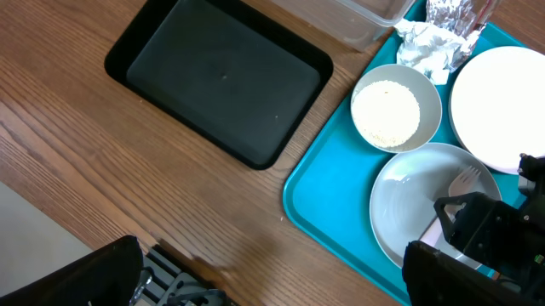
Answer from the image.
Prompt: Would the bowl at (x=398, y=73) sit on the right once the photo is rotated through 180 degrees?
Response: No

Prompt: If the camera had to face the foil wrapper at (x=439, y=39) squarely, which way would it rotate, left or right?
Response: Right

